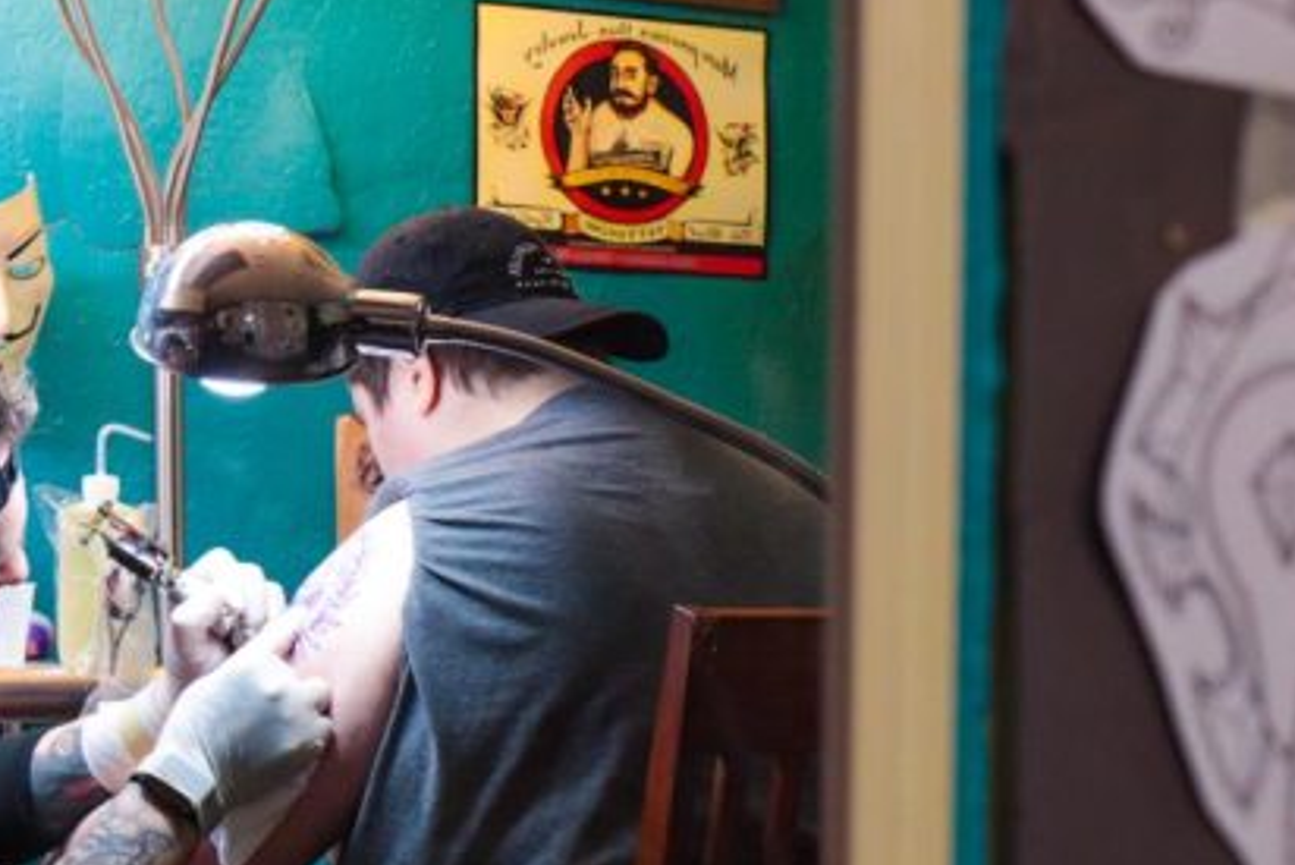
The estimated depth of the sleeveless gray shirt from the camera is 2.42 m.
